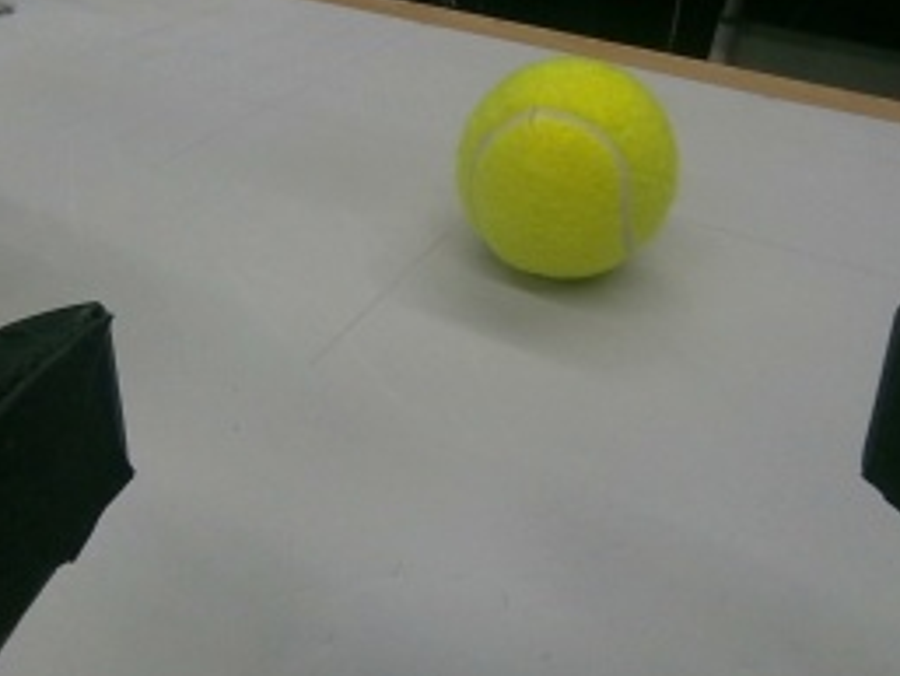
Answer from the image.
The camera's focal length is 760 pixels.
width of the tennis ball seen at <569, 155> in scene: 6.2 cm
